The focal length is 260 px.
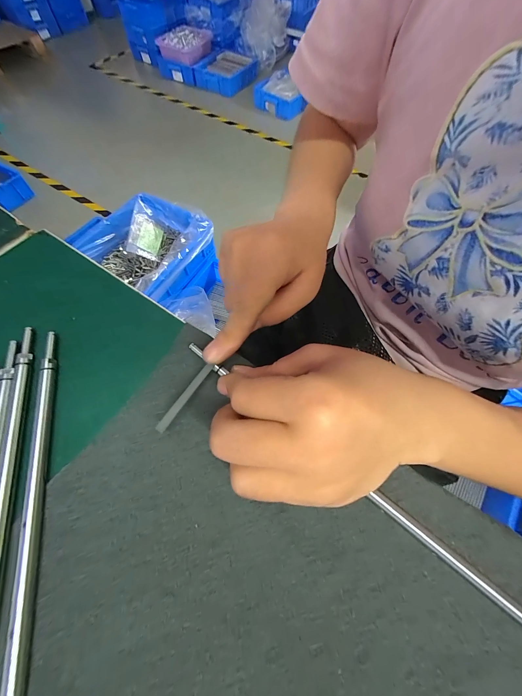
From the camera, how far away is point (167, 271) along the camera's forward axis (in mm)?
708

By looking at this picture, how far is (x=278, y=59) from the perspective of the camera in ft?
5.45

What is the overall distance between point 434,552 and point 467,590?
0.02m

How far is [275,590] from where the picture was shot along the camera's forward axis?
0.451 feet

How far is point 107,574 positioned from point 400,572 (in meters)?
0.15

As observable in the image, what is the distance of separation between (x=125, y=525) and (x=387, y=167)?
0.954 feet

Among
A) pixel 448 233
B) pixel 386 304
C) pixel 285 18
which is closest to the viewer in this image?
pixel 448 233

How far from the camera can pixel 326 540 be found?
0.15 m

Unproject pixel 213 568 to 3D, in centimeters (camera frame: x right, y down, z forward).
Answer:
(-2.4, 10.9, 14.0)

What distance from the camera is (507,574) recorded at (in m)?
0.14

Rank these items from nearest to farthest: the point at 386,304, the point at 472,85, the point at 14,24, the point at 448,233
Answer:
the point at 472,85 → the point at 448,233 → the point at 386,304 → the point at 14,24

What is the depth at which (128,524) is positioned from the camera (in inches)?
5.66

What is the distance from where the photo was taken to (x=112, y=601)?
0.13m

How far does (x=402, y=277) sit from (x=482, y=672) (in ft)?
0.73

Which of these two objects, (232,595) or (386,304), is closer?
(232,595)

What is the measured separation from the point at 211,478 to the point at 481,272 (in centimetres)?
21.2

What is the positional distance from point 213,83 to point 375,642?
2.31 m

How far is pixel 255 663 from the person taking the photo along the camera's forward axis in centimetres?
12.8

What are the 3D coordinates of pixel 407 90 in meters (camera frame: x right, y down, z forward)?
(0.096, -0.169, 0.156)

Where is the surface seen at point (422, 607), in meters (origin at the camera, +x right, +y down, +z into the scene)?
(0.080, 0.126, 0.138)

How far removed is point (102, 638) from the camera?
0.13 metres

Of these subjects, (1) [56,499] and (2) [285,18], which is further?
(2) [285,18]

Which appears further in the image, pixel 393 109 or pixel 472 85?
pixel 393 109
